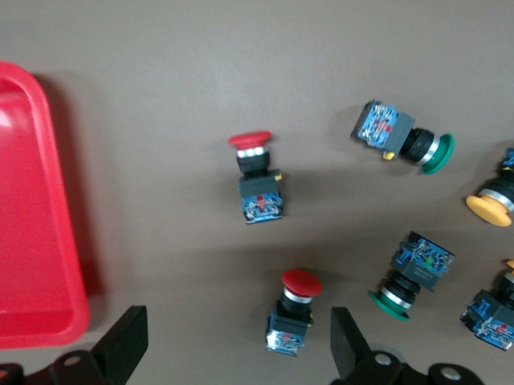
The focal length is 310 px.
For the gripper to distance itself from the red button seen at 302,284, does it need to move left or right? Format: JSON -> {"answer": "left"}
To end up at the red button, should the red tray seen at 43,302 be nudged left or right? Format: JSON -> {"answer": "right"}
